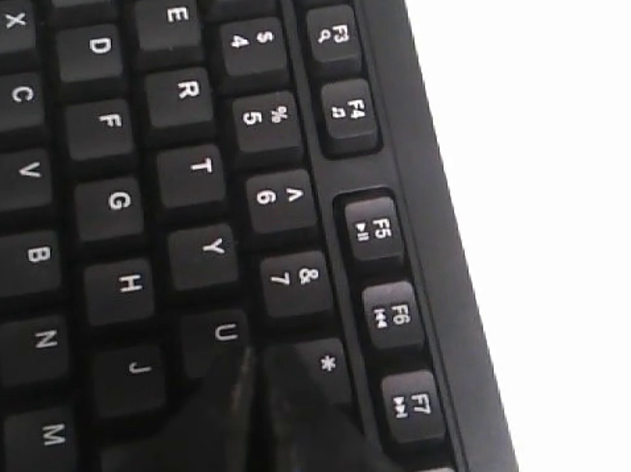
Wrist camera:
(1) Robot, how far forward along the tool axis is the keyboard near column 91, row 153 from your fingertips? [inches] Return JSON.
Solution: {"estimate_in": 1.7}
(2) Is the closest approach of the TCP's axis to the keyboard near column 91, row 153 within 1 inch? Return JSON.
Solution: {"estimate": false}
